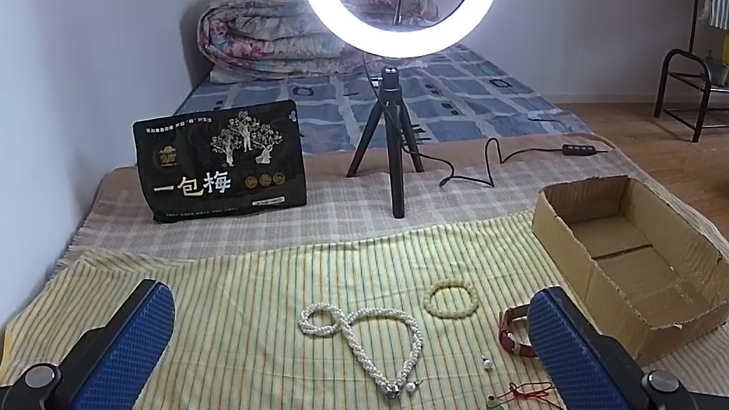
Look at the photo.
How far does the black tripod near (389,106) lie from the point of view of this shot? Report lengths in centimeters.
Approximately 59.9 cm.
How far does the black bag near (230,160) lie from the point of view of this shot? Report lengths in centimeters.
Approximately 58.6 cm.
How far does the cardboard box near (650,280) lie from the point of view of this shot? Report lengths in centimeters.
Approximately 41.2 cm.
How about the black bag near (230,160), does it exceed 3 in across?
Yes.
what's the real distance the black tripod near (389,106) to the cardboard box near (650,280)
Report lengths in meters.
Approximately 0.421 m.
